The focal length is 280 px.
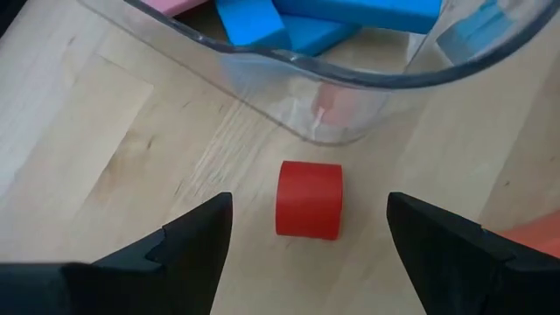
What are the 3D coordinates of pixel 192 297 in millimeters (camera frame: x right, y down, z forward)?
(-23, 36, 74)

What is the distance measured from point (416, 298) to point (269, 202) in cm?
8.2

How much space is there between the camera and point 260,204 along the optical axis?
0.142m

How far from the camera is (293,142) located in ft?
0.476

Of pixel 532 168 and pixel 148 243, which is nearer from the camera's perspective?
pixel 148 243

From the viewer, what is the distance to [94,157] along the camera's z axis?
153 mm

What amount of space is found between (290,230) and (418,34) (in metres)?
0.120

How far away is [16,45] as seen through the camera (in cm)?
16.7

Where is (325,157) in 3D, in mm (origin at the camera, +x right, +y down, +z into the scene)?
(21, -1, 142)

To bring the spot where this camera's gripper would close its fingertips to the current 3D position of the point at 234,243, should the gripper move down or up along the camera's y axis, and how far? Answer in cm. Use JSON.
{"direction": "down", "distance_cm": 2.2}

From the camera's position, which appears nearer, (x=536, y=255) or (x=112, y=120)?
(x=536, y=255)

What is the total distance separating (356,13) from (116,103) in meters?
0.134

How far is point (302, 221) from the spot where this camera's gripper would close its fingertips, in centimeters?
1.6

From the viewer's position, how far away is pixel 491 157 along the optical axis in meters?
0.136

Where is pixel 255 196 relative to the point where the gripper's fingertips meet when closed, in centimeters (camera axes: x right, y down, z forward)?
(-2.4, -0.1, 3.3)

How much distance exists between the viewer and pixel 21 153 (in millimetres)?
157

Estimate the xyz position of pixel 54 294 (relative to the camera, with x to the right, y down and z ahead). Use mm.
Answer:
(-30, 17, 37)

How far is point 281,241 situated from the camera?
13.8 centimetres

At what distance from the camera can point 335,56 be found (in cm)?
14.9

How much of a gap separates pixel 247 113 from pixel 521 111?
0.136 meters

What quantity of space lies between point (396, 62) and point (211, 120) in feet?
0.333

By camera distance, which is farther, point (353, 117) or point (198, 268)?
point (353, 117)

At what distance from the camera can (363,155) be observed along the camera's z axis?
0.141 m

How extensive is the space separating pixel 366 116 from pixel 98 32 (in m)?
0.160

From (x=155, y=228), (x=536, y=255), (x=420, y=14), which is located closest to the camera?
(x=536, y=255)

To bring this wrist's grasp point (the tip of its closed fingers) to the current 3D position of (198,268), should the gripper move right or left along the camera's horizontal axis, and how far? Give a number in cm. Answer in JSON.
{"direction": "left", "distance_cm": 3.3}

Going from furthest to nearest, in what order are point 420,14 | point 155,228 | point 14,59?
point 14,59 → point 155,228 → point 420,14
